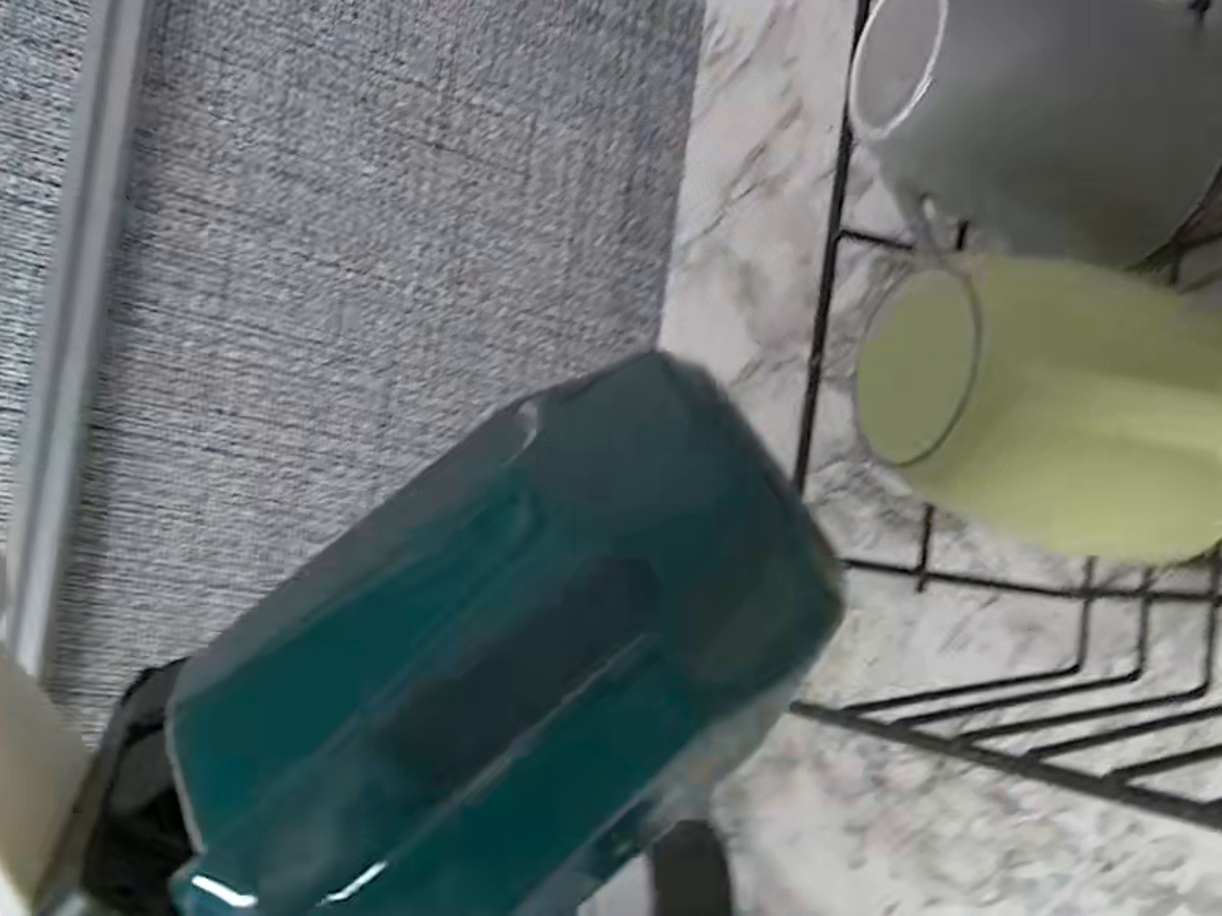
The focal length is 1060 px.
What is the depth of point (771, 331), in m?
0.67
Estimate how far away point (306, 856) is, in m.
0.16
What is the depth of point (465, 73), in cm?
80.1
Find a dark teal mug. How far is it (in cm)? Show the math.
Pixel: (492, 680)
Edge pixels: (350, 529), (618, 864)
Size in pixels = √((618 - 350)² + (864 - 529)²) = 429 px
Physical size ≈ 7.0 cm
Depth = focal length × physical size / size in pixels = 1060 × 7.0 / 429 = 17.3 cm
